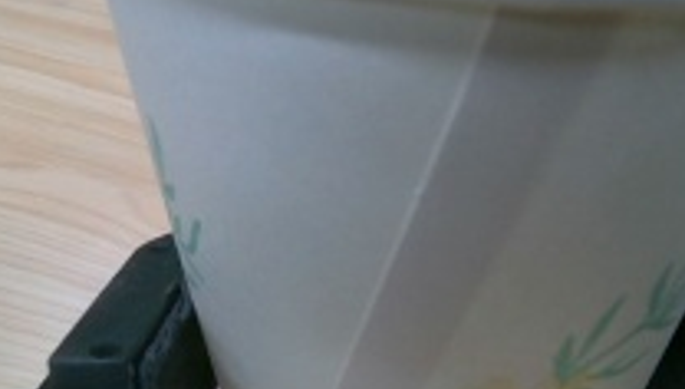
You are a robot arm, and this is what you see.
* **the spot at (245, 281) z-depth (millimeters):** 60
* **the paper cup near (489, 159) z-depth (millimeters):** 45
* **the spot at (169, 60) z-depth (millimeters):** 50
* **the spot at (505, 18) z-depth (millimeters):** 39
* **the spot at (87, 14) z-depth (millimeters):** 374
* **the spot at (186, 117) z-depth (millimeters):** 53
